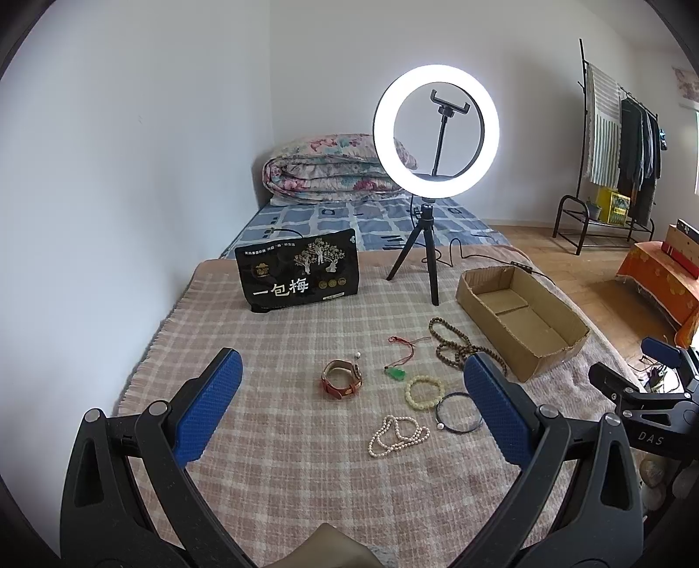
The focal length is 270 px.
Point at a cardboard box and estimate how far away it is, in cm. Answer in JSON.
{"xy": [530, 326], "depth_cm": 44.0}
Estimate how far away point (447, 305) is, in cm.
52.9
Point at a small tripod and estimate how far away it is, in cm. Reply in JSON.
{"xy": [426, 223], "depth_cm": 52.1}
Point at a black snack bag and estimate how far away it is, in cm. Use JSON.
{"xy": [285, 273], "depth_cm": 51.1}
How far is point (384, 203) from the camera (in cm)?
125.7
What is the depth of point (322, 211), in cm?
115.3
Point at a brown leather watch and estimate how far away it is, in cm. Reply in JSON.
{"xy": [355, 383], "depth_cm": 35.7}
